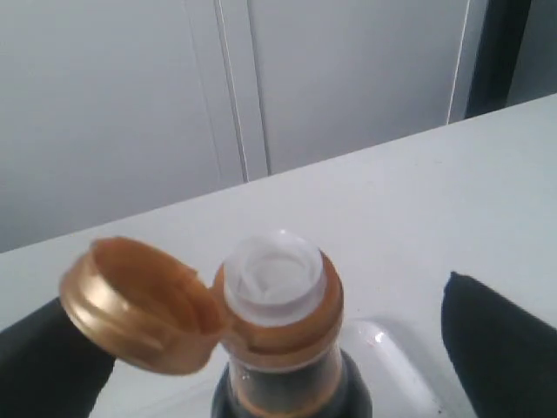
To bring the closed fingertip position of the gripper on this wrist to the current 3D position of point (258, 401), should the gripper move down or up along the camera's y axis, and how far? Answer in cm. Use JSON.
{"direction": "down", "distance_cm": 4.0}

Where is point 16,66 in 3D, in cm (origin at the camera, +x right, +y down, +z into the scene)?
(-45.6, -21.5, 75.6)

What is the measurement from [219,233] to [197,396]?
198mm

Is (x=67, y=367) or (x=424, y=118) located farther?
(x=424, y=118)

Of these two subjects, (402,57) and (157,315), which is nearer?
(157,315)

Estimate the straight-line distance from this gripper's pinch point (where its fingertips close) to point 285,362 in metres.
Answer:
0.020

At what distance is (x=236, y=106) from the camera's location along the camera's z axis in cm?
94.7

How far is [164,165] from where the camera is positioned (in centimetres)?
96.7

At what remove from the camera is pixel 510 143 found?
1.983 feet

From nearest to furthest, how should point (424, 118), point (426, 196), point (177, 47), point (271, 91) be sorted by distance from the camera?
point (426, 196), point (177, 47), point (271, 91), point (424, 118)

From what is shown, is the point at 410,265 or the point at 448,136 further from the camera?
the point at 448,136

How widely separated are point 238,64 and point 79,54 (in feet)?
0.982

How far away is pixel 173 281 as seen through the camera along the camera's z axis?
0.111 meters

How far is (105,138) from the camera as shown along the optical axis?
2.905ft

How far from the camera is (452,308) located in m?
0.113

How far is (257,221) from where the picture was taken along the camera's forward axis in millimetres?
523

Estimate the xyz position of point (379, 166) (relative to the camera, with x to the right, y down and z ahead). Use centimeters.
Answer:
(14.3, -3.2, 59.7)

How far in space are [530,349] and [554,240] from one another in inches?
17.28

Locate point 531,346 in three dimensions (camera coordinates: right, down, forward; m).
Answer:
(0.048, 0.030, 0.082)

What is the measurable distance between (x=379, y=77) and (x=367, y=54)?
72 mm

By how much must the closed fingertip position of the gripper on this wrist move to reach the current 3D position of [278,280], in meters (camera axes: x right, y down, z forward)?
(-0.001, -0.005, 0.009)

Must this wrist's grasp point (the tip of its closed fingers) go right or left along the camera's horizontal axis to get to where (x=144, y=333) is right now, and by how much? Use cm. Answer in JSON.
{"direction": "left", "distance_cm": 3.0}

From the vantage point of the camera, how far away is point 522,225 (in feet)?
1.550

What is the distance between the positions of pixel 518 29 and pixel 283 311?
1237 mm

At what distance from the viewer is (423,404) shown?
0.330 m

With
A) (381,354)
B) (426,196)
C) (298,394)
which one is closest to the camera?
(298,394)

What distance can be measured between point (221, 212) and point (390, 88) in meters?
0.705
